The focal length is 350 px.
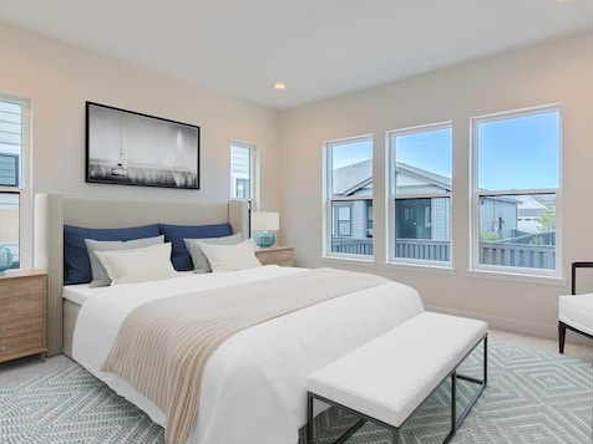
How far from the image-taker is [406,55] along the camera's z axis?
11.8 ft

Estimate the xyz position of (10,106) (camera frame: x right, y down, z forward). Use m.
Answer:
(-2.52, -1.03, 3.30)

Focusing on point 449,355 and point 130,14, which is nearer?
point 449,355

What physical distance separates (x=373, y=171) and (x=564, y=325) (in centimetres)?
267

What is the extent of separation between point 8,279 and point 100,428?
1.50 metres

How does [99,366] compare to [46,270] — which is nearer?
[99,366]

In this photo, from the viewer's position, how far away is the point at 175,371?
1618 millimetres

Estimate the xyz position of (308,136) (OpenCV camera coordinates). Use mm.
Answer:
(193, -1272, 5235)

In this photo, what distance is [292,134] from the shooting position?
5.43m

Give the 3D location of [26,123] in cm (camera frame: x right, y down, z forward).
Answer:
(-242, -89, 335)

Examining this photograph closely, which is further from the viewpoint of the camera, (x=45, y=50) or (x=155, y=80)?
(x=155, y=80)

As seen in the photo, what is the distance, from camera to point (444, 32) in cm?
314

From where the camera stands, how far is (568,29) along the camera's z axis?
3021 millimetres

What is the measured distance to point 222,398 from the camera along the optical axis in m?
1.42

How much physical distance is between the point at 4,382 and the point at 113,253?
1.12m

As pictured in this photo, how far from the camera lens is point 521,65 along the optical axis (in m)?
3.41

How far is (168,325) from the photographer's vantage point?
186 centimetres

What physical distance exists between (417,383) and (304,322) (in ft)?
2.09

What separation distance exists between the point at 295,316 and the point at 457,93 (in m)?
3.25

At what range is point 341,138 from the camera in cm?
486

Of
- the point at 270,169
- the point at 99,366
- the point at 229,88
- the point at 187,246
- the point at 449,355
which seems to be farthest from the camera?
the point at 270,169

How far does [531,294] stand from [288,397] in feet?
9.83

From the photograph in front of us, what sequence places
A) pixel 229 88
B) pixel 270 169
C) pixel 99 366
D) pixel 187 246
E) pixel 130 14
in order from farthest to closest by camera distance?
pixel 270 169, pixel 229 88, pixel 187 246, pixel 130 14, pixel 99 366
